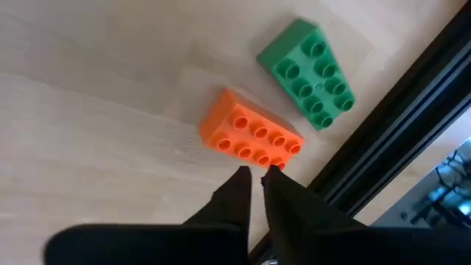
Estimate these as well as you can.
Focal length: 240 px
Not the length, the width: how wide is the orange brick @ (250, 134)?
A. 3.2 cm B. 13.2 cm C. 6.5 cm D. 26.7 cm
A
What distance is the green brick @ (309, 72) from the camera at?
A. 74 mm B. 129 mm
B
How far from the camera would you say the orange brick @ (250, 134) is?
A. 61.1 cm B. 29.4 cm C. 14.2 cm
C
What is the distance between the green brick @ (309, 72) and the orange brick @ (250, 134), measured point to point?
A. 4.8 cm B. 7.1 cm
A
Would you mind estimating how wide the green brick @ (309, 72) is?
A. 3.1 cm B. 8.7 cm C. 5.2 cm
A
